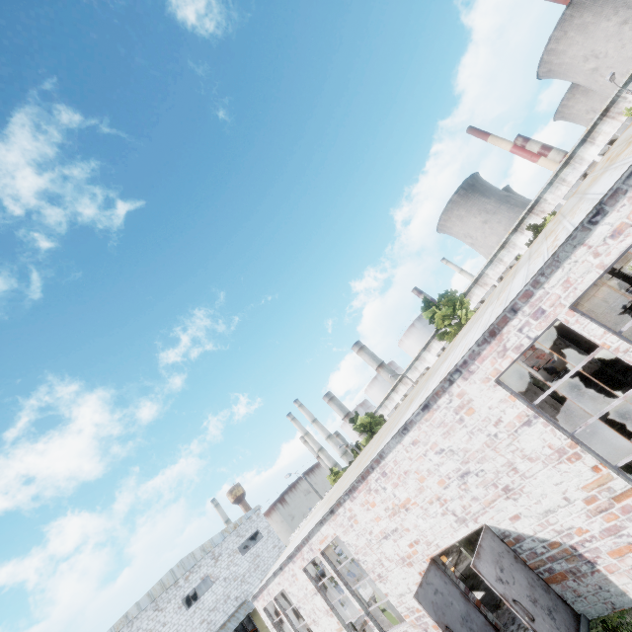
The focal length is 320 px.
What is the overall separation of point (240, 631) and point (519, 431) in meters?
65.0

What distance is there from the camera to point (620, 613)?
601cm

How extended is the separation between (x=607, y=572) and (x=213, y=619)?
119 feet

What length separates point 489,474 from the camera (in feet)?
23.3

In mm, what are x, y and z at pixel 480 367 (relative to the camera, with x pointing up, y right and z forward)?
(-1097, 3478, 6684)

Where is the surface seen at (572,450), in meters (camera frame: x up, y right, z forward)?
(-2.54, 4.83, 5.96)

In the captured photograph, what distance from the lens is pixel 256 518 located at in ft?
122

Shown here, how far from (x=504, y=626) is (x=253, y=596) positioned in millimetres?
13886

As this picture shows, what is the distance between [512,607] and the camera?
20.3ft

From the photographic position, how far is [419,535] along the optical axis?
876 cm

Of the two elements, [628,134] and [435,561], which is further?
[435,561]

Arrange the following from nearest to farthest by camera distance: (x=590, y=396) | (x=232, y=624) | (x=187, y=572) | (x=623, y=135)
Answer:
(x=623, y=135) → (x=590, y=396) → (x=232, y=624) → (x=187, y=572)

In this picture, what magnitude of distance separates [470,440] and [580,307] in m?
12.4

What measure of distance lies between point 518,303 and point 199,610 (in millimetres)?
39273

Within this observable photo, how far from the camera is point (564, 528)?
635 cm

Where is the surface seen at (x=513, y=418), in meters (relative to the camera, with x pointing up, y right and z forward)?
(-2.10, 4.05, 6.50)

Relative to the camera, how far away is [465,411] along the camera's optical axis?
23.3 ft

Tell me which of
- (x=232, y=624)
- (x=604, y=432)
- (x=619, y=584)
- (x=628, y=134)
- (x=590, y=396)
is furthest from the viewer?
(x=232, y=624)

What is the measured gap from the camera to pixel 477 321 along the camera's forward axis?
901 centimetres

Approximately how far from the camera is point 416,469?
8320mm

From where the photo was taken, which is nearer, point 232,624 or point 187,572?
point 232,624

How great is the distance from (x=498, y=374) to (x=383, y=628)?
10.6 meters
